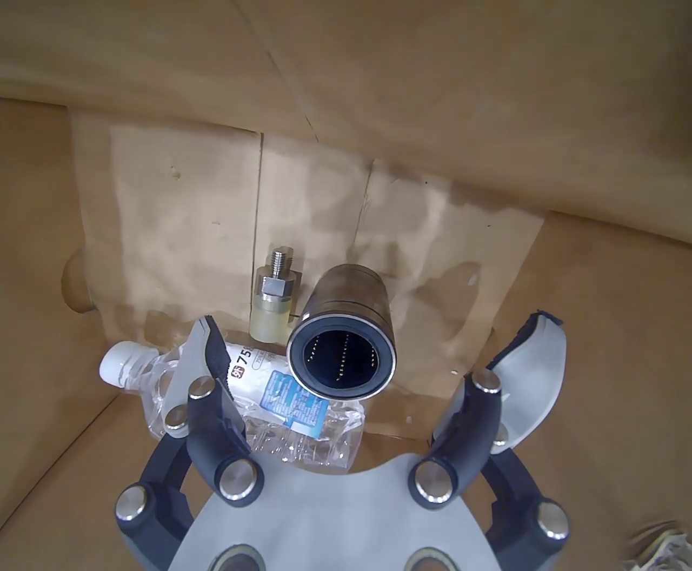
The range from the camera to the small bolt fitting at <273, 304> is 0.167 m.
The range from the camera to point <298, 495> is 0.056 m.
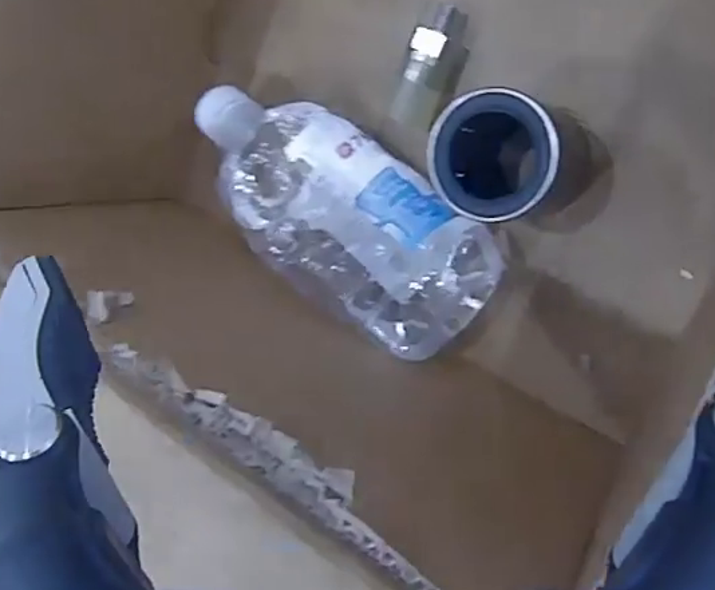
The range from the camera to point <332, 258> is 0.320 m.
The range from the camera to point <469, 277> is 0.294 m.
